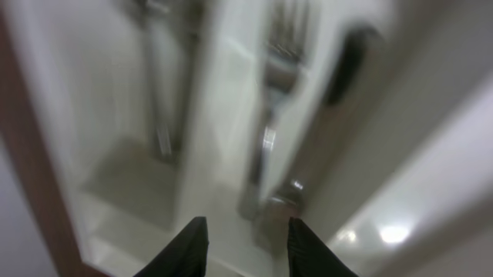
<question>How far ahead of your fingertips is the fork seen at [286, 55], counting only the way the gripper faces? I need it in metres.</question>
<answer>0.084 metres from the fingertips.</answer>
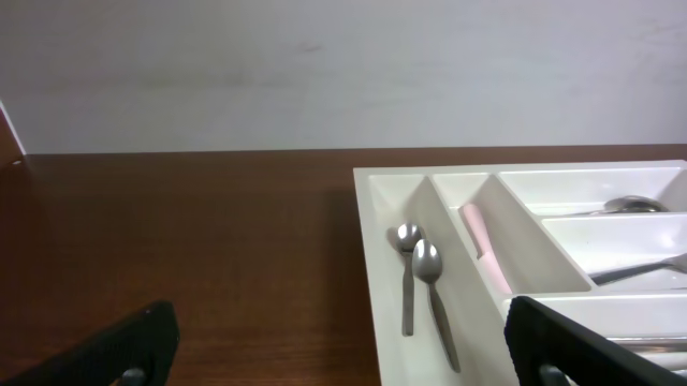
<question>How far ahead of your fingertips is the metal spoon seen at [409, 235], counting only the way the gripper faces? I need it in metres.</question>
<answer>0.246 metres from the fingertips.</answer>
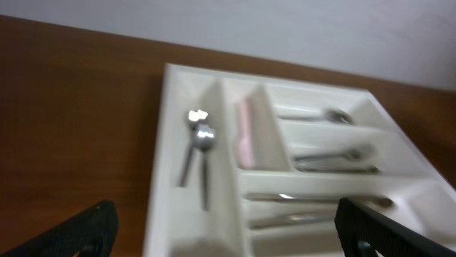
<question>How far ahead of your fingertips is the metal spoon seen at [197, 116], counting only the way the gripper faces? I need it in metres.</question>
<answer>0.278 metres from the fingertips.</answer>
